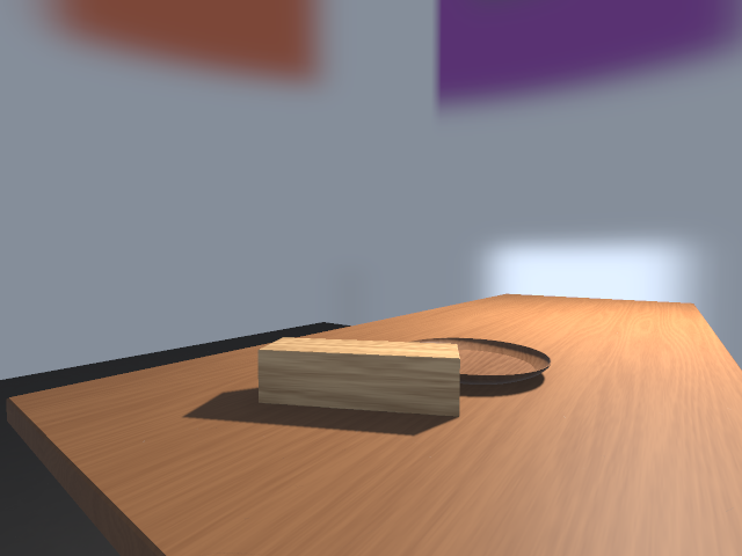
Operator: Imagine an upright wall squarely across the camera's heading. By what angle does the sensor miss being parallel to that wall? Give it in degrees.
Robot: 3
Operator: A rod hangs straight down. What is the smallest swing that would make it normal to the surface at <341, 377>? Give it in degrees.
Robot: 90
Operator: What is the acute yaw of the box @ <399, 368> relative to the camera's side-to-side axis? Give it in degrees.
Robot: 10
